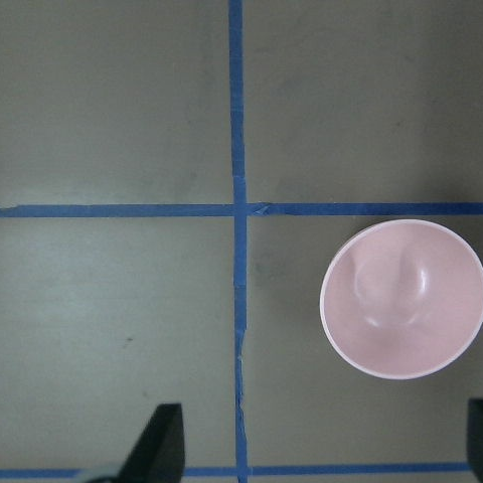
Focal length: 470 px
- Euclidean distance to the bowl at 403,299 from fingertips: 9 in
